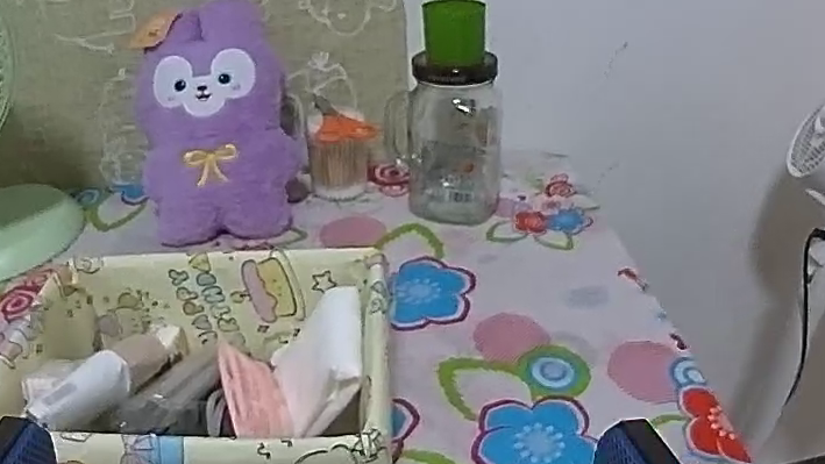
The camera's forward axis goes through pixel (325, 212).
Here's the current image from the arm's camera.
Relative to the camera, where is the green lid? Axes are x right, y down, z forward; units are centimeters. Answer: (10.3, -16.1, 53.6)
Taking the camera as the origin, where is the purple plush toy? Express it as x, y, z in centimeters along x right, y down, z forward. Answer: (-9.6, -11.7, 59.7)
